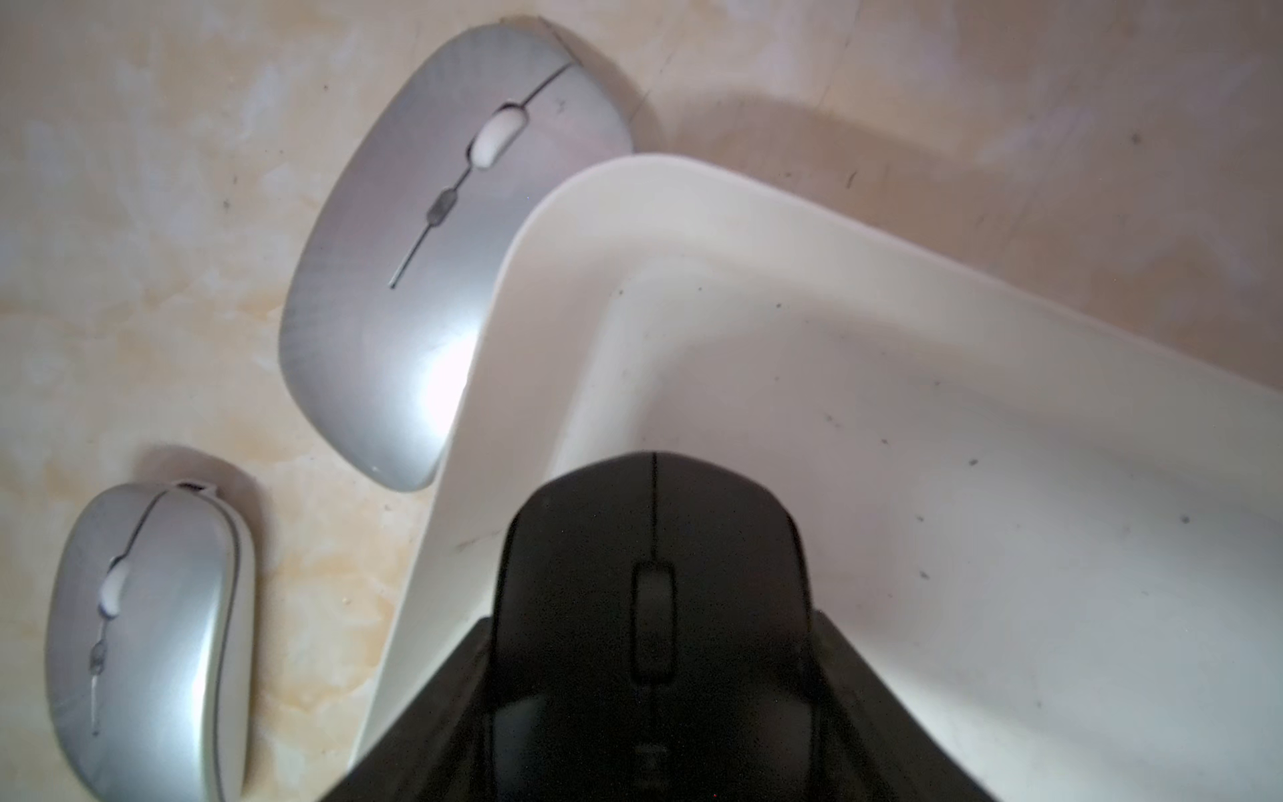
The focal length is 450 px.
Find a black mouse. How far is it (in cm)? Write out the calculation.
Location: (608, 653)
Edges: (492, 626), (810, 626)
Apparent size = 810 - 492 = 318 px
True size ~ 5.1 cm
Depth = focal length * true size / apparent size = 450 * 5.1 / 318 = 7.2 cm
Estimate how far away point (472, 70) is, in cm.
10.3
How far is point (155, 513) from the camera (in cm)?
13.1
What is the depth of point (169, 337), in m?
0.14
